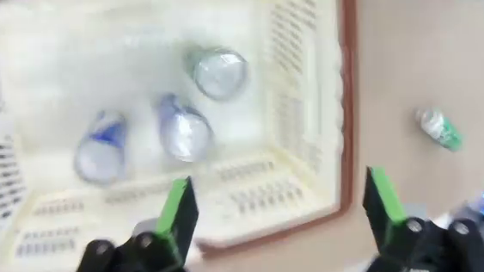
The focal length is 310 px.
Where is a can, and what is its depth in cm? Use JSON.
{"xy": [218, 71], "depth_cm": 28.7}
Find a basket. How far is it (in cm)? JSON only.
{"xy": [86, 39], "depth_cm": 35.0}
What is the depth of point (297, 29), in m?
0.332
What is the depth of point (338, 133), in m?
0.279
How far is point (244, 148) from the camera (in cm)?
45.7
